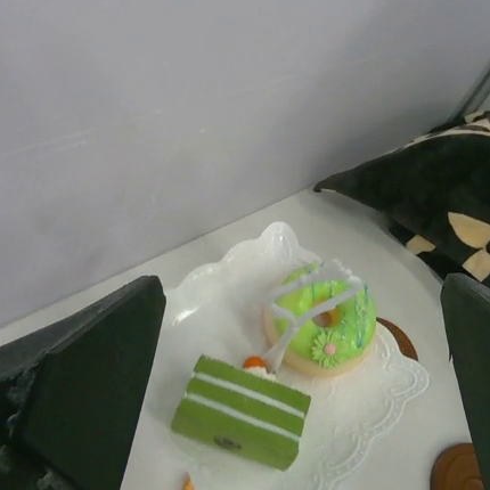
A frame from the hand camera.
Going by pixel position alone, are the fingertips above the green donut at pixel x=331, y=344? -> Yes.
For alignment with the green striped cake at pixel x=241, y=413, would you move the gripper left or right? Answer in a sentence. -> The side of the gripper that the green striped cake at pixel x=241, y=413 is on is the left.
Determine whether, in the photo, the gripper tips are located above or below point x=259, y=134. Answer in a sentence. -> In the photo, the gripper tips are below point x=259, y=134.
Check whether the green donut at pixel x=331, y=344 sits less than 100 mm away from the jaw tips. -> no
